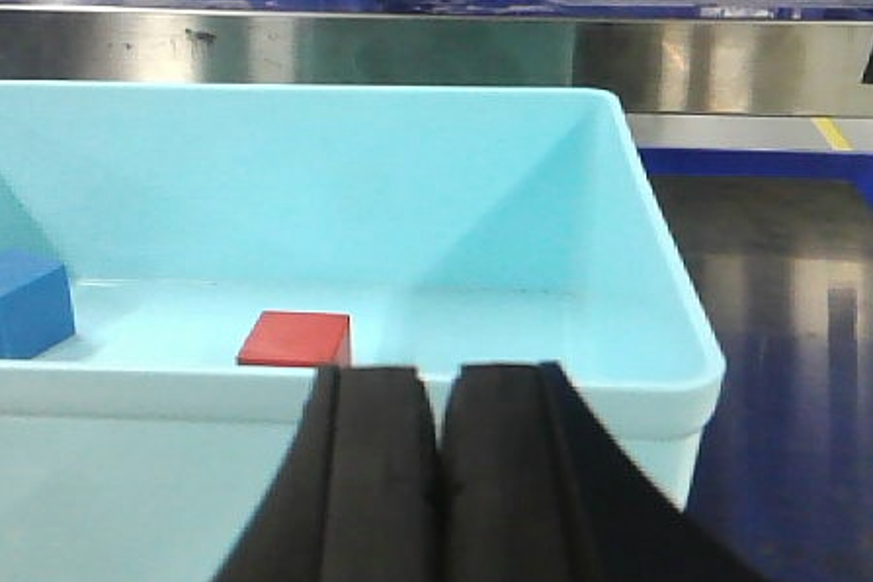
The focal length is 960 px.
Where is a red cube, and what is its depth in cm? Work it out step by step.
Position in the image: (295, 336)
Edges: (247, 337), (351, 341)
Size in the image = √((351 - 247)² + (341 - 337)²) = 104 px
True size ≈ 3.7 cm
Depth = focal length · true size / size in the image = 960 · 3.7 / 104 = 34.2 cm
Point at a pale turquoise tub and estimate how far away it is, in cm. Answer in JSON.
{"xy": [657, 243], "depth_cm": 29.0}
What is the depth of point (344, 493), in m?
0.087
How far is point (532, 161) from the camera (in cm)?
42.5
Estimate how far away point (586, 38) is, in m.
0.583
